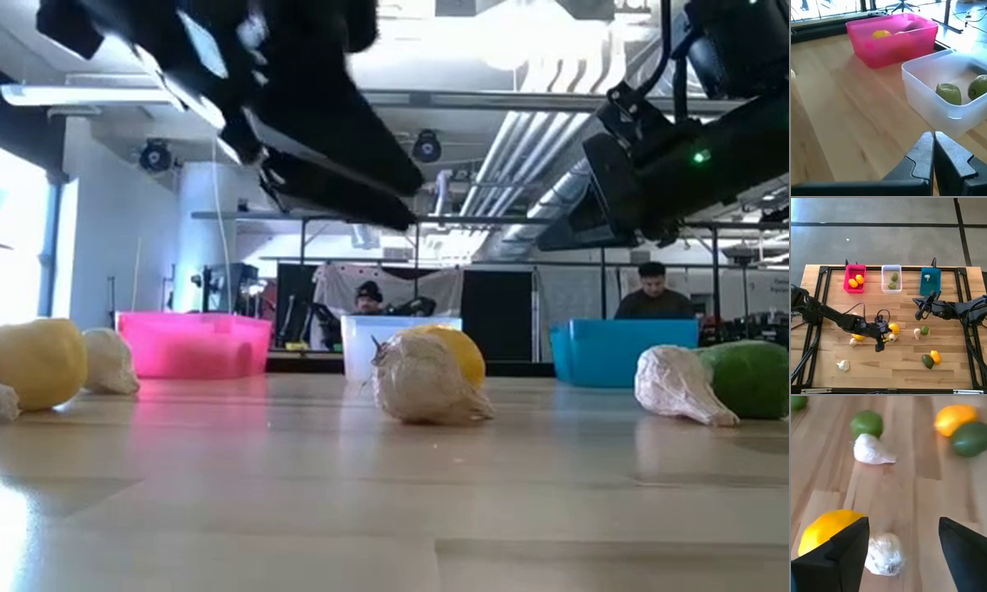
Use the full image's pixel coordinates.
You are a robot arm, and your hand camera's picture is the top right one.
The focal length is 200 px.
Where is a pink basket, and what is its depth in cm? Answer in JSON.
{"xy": [871, 46], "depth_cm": 38.4}
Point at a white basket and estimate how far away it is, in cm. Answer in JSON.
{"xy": [926, 99], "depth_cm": 27.0}
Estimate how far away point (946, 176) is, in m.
0.077
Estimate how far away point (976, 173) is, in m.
0.063
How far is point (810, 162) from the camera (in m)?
0.241
